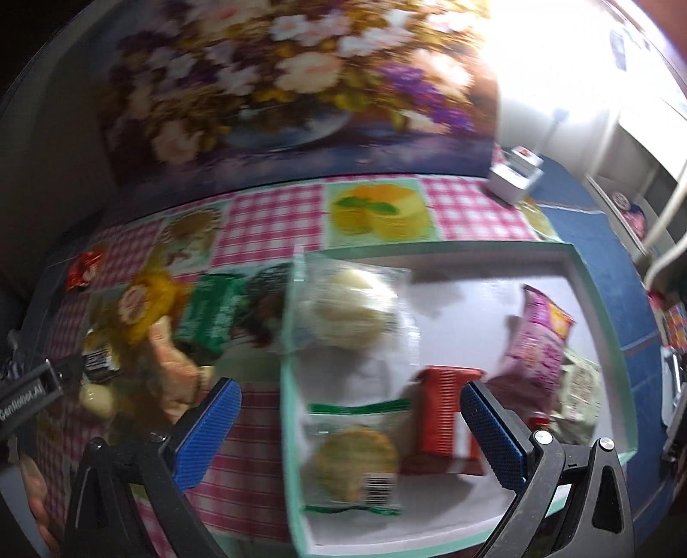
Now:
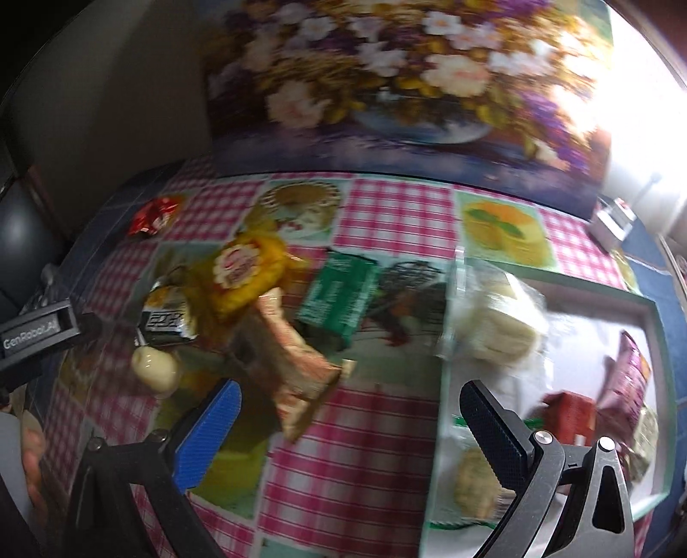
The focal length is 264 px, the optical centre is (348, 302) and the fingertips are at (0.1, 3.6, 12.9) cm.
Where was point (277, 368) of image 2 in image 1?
[159, 381]
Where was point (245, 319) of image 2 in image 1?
[142, 347]
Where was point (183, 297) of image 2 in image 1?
[107, 337]
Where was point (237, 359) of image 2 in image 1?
[142, 379]
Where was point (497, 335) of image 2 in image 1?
[331, 323]
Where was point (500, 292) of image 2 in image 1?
[334, 281]
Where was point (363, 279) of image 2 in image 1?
[223, 294]
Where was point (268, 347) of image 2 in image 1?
[153, 365]
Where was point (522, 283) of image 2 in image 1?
[367, 265]
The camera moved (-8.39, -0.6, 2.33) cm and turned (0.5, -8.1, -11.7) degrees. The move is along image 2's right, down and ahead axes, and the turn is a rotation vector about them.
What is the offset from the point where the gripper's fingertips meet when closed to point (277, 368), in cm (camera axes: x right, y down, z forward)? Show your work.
Same point in image 1: (159, 381)
Lens distortion: too large to triangulate
Depth: about 14.7 cm
Right of the camera: about -4.1 cm
Down from the camera: about 3.9 cm
From the fingertips = (right, down, depth) - fingertips = (-4.1, 3.9, 14.7) - (0.1, 3.6, 12.9) = (-4.2, 0.3, 1.8) cm
Is that point where the fingertips would close? no
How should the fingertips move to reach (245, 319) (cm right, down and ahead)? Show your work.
Same point in image 1: (142, 347)
Lens distortion: too large to triangulate
Depth: about 17.5 cm
Right of the camera: about -7.2 cm
Down from the camera: about 1.3 cm
From the fingertips = (right, down, depth) - fingertips = (-7.2, 1.3, 17.5) - (0.1, 3.6, 12.9) = (-7.3, -2.3, 4.6) cm
Is that point where the fingertips would close? no
